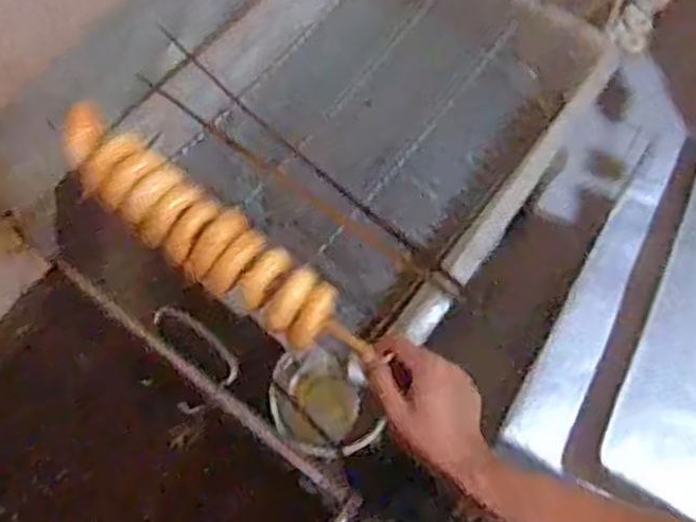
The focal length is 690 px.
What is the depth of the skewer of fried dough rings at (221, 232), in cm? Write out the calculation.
Opposite edges: (63, 125), (369, 363)
Actual span ≈ 38.7 cm
Apparent span = sqrt((369 - 63)^2 + (363 - 125)^2) = 388 px
Depth = focal length * actual span / apparent span = 690 * 38.7 / 388 = 68.8 cm
